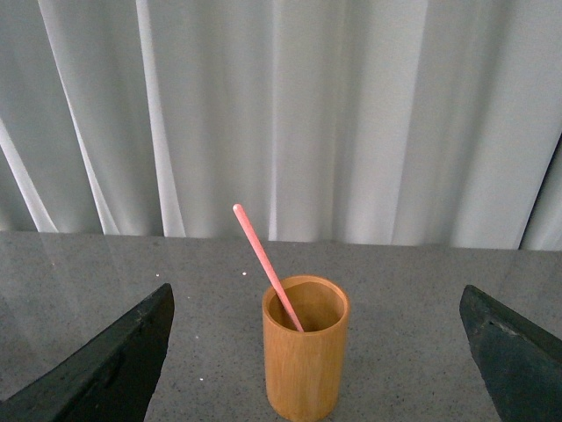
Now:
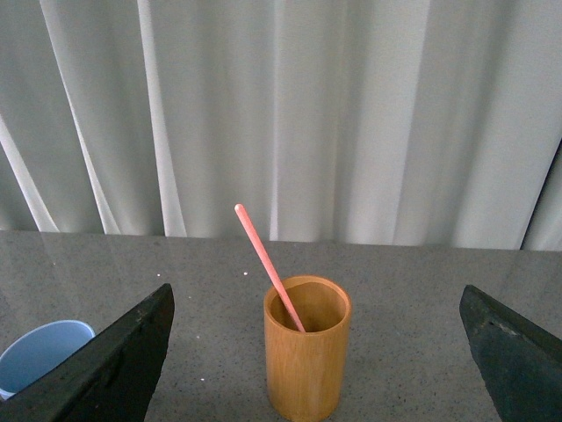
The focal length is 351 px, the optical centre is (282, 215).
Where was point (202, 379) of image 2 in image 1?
[201, 379]
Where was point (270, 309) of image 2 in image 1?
[269, 308]
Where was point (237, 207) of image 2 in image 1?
[235, 207]
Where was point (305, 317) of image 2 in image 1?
[303, 317]
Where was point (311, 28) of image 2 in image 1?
[309, 28]
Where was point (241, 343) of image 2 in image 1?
[240, 343]
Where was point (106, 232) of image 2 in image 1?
[105, 233]
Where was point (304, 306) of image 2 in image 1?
[302, 306]
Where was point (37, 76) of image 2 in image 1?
[35, 77]
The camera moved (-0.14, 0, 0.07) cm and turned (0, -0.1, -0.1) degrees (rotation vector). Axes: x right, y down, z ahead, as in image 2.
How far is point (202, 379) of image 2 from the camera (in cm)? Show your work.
In image 1: (201, 379)
Lens distortion: small
Without the rotation = (201, 379) rotated by (0, 0.1, 0.1) degrees = (201, 379)
Disparity in x = 201 - 202 = -1 px, too small to triangulate
Depth ≈ 40.1 cm
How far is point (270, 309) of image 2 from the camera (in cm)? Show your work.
In image 1: (269, 308)
Lens distortion: small
Without the rotation = (269, 308) rotated by (0, 0.1, 0.1) degrees = (269, 308)
Disparity in x = 269 - 270 = -1 px, too small to triangulate
Depth ≈ 33.1 cm
